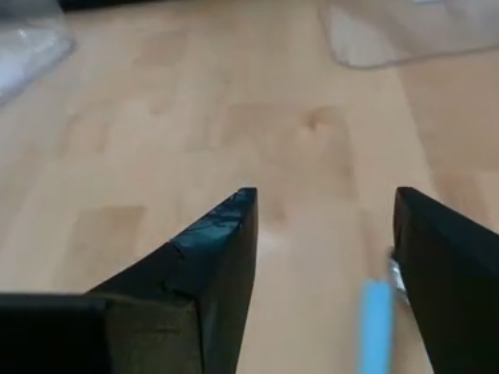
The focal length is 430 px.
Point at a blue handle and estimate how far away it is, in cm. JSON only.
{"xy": [371, 323], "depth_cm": 20.7}
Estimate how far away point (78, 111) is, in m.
0.375
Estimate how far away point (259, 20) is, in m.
0.443
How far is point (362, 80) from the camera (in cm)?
35.3
